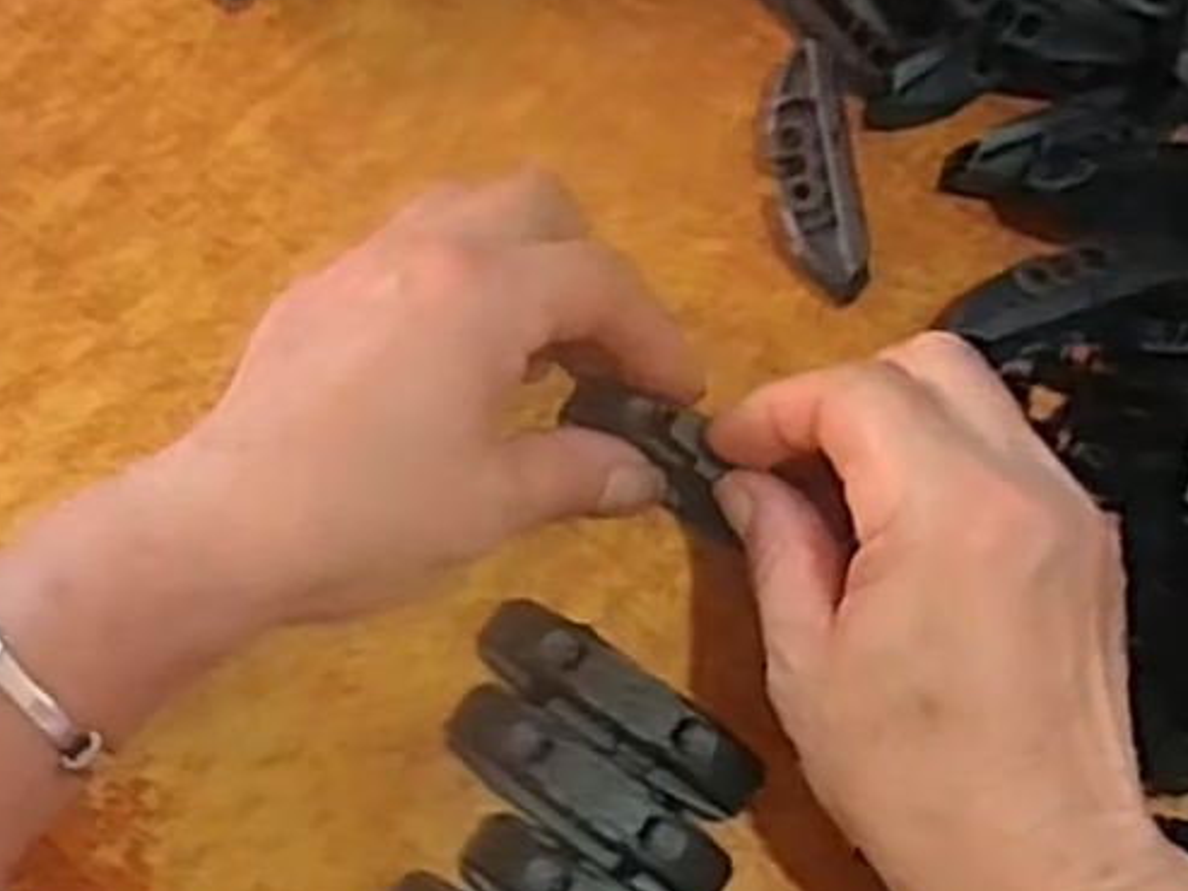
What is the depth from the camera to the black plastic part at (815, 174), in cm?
42.2
